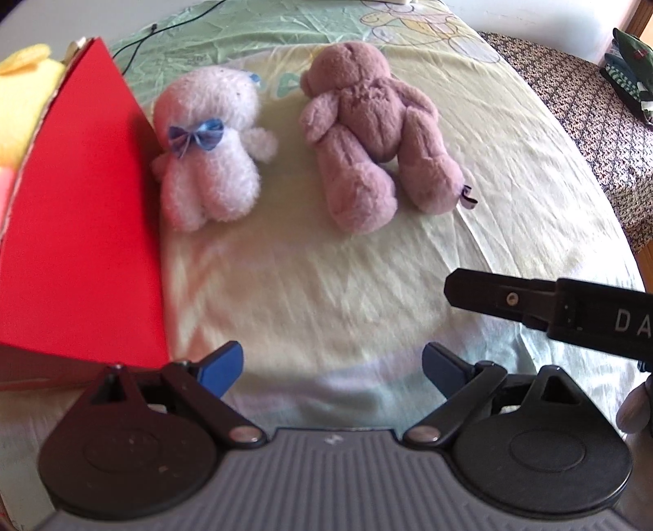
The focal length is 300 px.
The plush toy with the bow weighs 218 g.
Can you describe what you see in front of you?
Two fluffy pink plush toys lie on a pale, wrinkled sheet, with a red box holding something yellow on the left. My black gripper is in the foreground, with a dark bar-like part reaching in from the right. A dark patterned fabric surface is visible at the upper right.
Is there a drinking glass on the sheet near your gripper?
No, I don't see one.
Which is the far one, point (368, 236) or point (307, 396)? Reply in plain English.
Of point (368, 236) and point (307, 396), the one with the larger depth is point (368, 236).
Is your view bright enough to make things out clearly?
Yes, it's bright and mostly clear.
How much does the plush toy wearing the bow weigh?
218 g
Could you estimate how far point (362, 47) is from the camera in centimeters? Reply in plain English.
The camera sees point (362, 47) at a depth of 17.2 cm.
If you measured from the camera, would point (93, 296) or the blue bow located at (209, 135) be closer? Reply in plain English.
Between point (93, 296) and the blue bow located at (209, 135), the one more in the foreground is point (93, 296).
